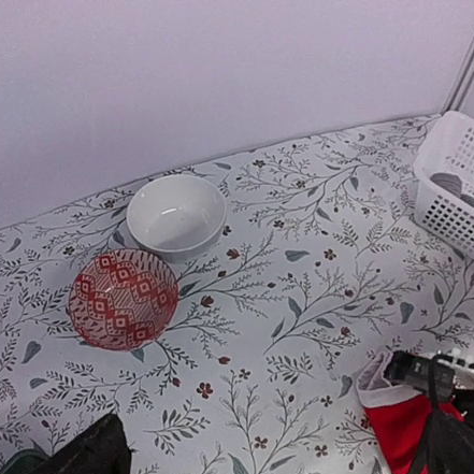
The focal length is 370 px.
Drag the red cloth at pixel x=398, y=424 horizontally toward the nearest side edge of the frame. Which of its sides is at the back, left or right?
left
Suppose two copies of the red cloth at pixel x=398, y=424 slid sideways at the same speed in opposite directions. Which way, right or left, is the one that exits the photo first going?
right
